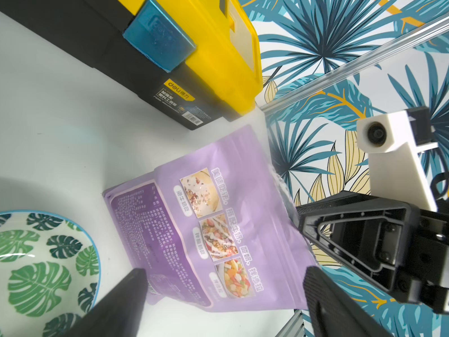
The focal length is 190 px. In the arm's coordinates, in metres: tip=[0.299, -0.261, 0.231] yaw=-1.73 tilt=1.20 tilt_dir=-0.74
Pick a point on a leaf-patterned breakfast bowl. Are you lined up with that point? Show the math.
Leaf-patterned breakfast bowl: pixel (27, 261)
Going straight down, the gripper lands at: (86, 267)
Gap right in the picture: about -0.038 m
Gap up in the picture: about 0.005 m
Picture right, in the arm's axes = (cos(yaw), sin(yaw)) = (cos(-1.73), sin(-1.73)) = (-0.159, -0.987)
Picture up, in the arm's axes = (-sin(yaw), cos(yaw)) = (0.987, -0.159)
Move = gap right * picture right + gap up * picture up = -0.038 * (-0.159, -0.987) + 0.005 * (0.987, -0.159) = (0.011, 0.037) m
Goal = tip + move = (0.299, -0.261) + (0.011, 0.037) = (0.310, -0.224) m
Distance to move = sqrt(0.011^2 + 0.037^2) = 0.039 m
Lined up (within 0.02 m)? 0.039 >= 0.02, so no
